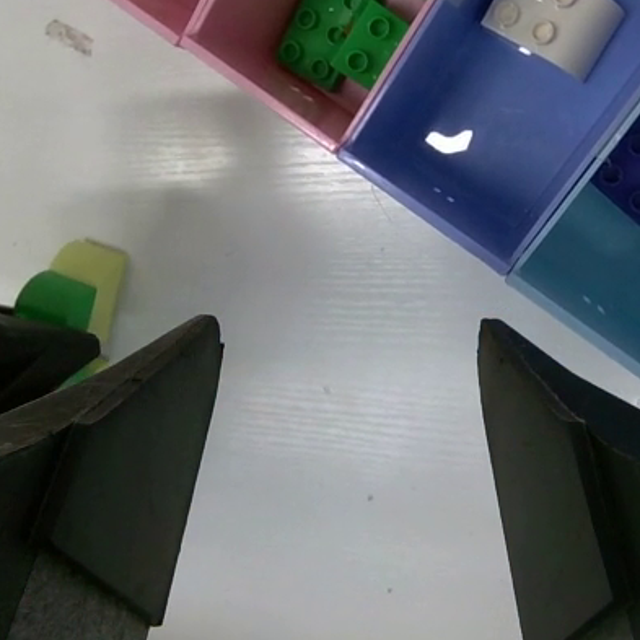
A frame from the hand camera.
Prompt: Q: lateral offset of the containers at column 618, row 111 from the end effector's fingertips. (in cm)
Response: 8.6 cm right

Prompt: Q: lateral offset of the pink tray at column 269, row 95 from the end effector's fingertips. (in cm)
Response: 3.2 cm left

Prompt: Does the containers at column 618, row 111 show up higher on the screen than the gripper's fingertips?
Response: yes

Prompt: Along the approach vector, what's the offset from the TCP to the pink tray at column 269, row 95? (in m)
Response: 0.110 m

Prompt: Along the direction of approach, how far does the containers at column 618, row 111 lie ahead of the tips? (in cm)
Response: 8.8 cm

